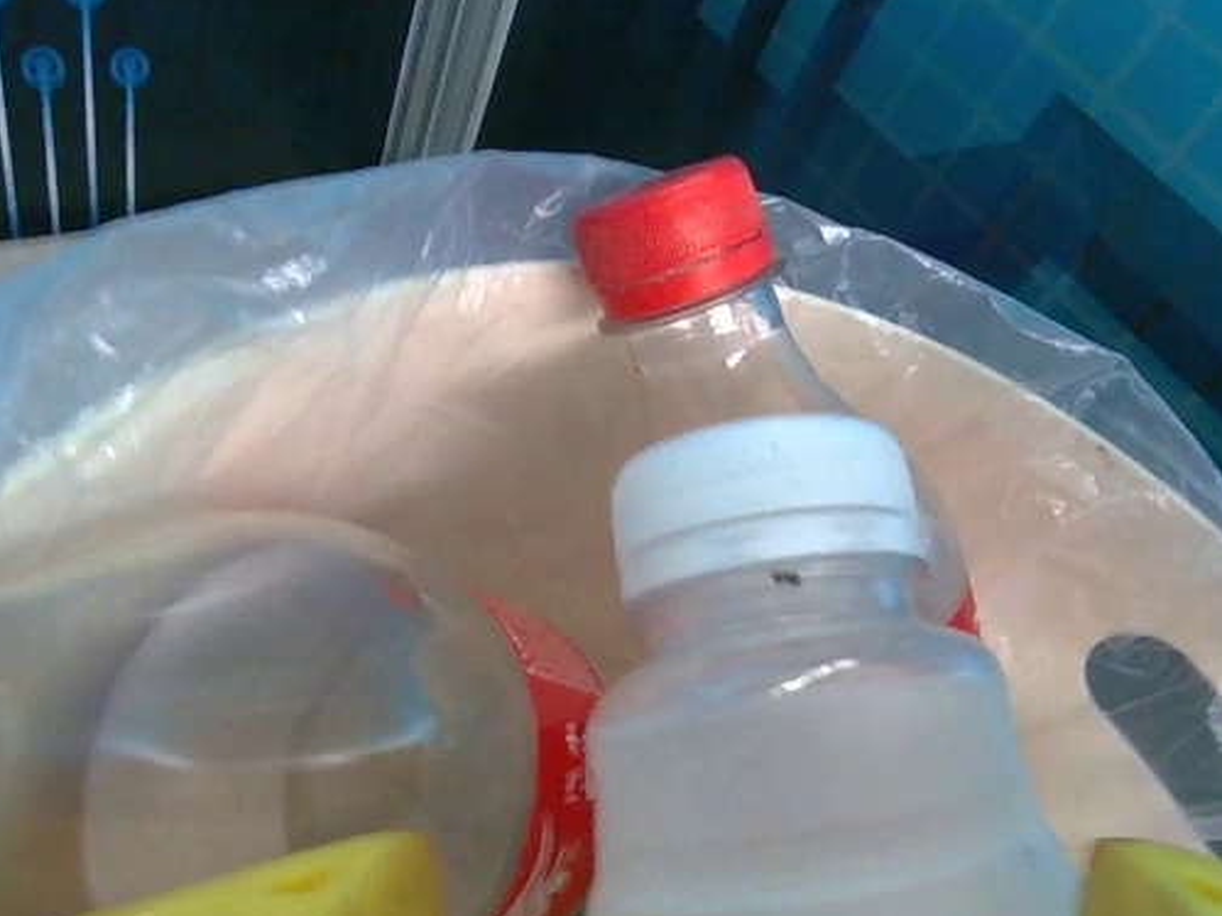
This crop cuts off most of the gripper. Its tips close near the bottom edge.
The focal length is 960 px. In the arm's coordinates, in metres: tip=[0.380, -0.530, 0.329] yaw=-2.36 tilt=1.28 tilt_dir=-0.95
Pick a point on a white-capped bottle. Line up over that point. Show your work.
White-capped bottle: at (792, 760)
Where the gripper would land: (754, 887)
Gap right in the image ≈ -0.001 m
Gap up in the image ≈ 0.011 m
Image right, in the arm's axes = (cos(yaw), sin(yaw)) = (cos(-2.36), sin(-2.36)) = (-0.710, -0.704)
Image up, in the arm's axes = (-sin(yaw), cos(yaw)) = (0.704, -0.710)
Move = gap right * image right + gap up * image up = -0.001 * (-0.710, -0.704) + 0.011 * (0.704, -0.710) = (0.008, -0.007) m
New position = tip + move = (0.380, -0.530) + (0.008, -0.007) = (0.388, -0.537) m
Length of the move = sqrt(0.008^2 + (-0.007)^2) = 0.011 m
Lined up already (within 0.02 m)? 0.011 < 0.02, so yes
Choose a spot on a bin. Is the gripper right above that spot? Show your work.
Bin: at (1184, 589)
Where the gripper would land: (754, 887)
Gap right in the image ≈ 0.117 m
Gap up in the image ≈ 0.099 m
Image right, in the arm's axes = (cos(yaw), sin(yaw)) = (cos(-2.36), sin(-2.36)) = (-0.710, -0.704)
Image up, in the arm's axes = (-sin(yaw), cos(yaw)) = (0.704, -0.710)
Move = gap right * image right + gap up * image up = 0.117 * (-0.710, -0.704) + 0.099 * (0.704, -0.710) = (-0.013, -0.153) m
New position = tip + move = (0.380, -0.530) + (-0.013, -0.153) = (0.367, -0.683) m
Length of the move = sqrt((-0.013)^2 + (-0.153)^2) = 0.154 m
Lined up (within 0.02 m)? 0.154 >= 0.02, so no
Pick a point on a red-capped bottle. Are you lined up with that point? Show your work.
Red-capped bottle: at (686, 255)
Where the gripper would land: (754, 887)
Gap right in the image ≈ -0.017 m
Gap up in the image ≈ 0.093 m
Image right, in the arm's axes = (cos(yaw), sin(yaw)) = (cos(-2.36), sin(-2.36)) = (-0.710, -0.704)
Image up, in the arm's axes = (-sin(yaw), cos(yaw)) = (0.704, -0.710)
Move = gap right * image right + gap up * image up = -0.017 * (-0.710, -0.704) + 0.093 * (0.704, -0.710) = (0.078, -0.054) m
New position = tip + move = (0.380, -0.530) + (0.078, -0.054) = (0.458, -0.584) m
Length of the move = sqrt(0.078^2 + (-0.054)^2) = 0.095 m
Lined up (within 0.02 m)? 0.095 >= 0.02, so no
